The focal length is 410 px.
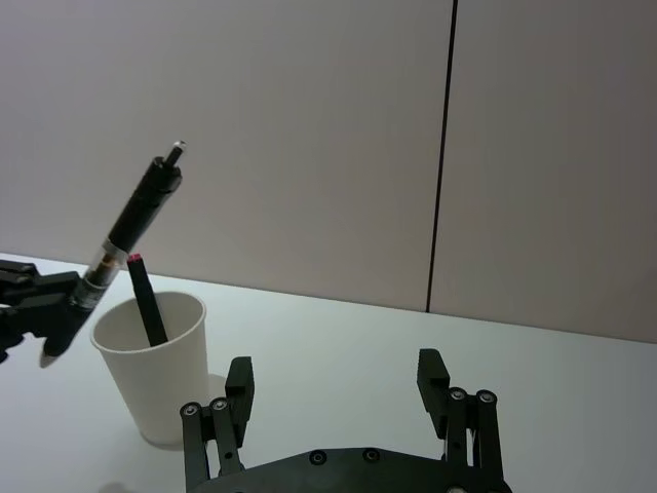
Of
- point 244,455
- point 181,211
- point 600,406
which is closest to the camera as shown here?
point 244,455

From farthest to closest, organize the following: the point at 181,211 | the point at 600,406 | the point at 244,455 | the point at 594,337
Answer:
1. the point at 181,211
2. the point at 594,337
3. the point at 600,406
4. the point at 244,455

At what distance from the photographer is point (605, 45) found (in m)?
0.355

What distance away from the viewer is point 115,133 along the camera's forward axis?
1.812ft

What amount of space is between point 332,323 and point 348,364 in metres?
0.079

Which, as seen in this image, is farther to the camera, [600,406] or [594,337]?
[594,337]

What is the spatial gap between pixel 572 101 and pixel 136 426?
515mm

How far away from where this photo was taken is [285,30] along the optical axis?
1.419 feet

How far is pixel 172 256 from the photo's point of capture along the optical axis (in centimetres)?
61.8

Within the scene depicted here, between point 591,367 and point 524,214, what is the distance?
18.0 cm

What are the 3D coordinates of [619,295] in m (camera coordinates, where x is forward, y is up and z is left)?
(0.445, -0.054, -0.327)

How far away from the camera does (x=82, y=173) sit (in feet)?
1.966

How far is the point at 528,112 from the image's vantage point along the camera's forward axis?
397 mm

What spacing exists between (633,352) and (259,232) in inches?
18.47

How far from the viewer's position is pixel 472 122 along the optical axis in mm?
417

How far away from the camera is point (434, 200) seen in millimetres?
464

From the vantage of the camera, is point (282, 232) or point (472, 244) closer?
point (472, 244)

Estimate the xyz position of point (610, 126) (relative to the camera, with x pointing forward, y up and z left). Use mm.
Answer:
(380, 114, -270)

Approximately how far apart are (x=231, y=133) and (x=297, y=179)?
100mm

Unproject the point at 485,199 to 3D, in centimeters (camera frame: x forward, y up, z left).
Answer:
(44.6, 5.2, -17.7)

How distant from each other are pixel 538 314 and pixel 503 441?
7.31 inches

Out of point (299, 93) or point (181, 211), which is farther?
point (181, 211)

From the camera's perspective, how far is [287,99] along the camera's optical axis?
46.4cm
